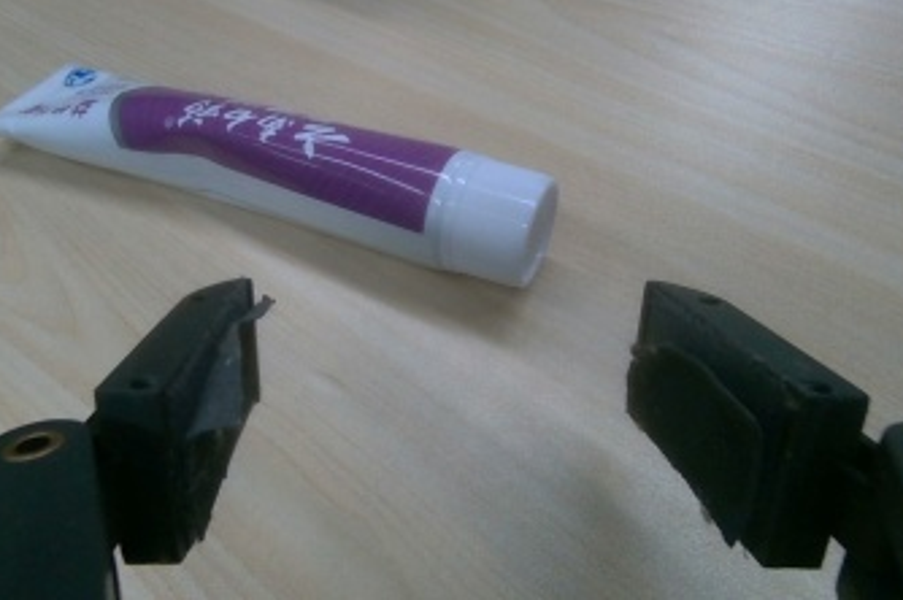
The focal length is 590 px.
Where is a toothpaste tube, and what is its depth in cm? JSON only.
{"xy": [415, 198], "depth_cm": 13.3}
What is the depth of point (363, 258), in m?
0.17
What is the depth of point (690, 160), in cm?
17.0
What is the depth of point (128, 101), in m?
0.17
